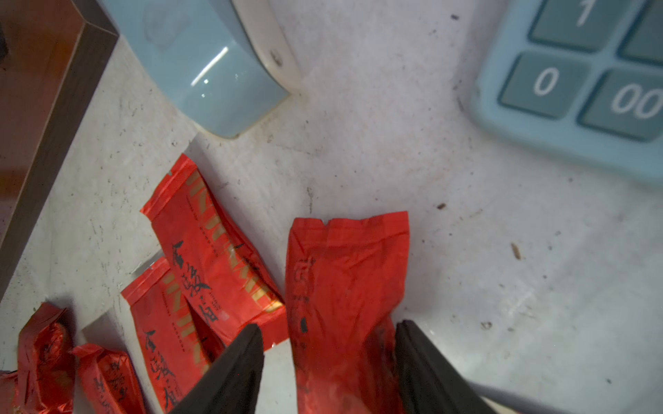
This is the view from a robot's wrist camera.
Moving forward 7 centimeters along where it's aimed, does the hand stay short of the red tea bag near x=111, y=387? No.
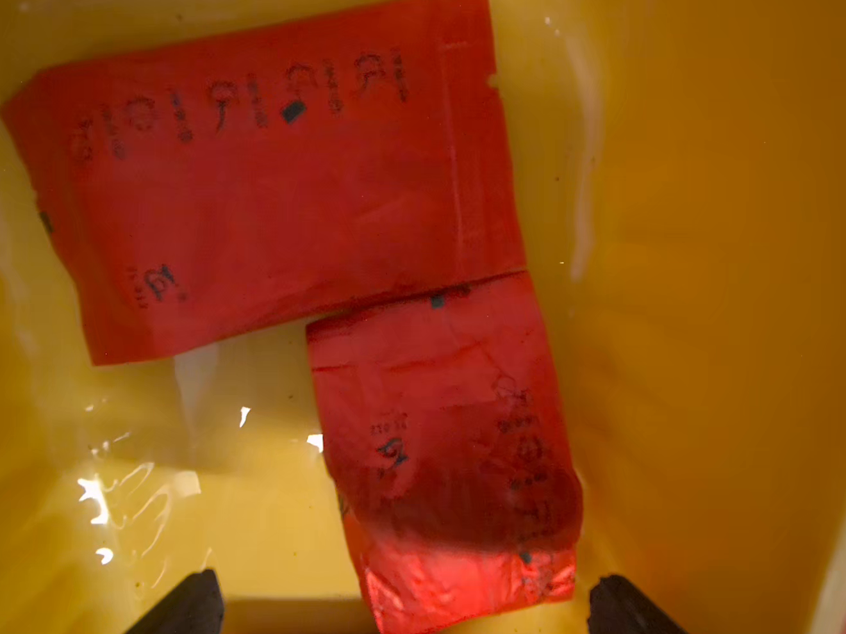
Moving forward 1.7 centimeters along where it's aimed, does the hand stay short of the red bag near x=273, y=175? Yes.
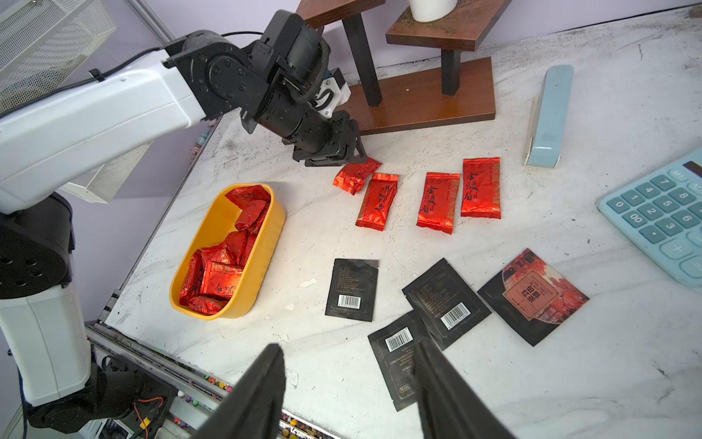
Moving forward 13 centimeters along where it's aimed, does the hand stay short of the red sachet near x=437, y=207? Yes.
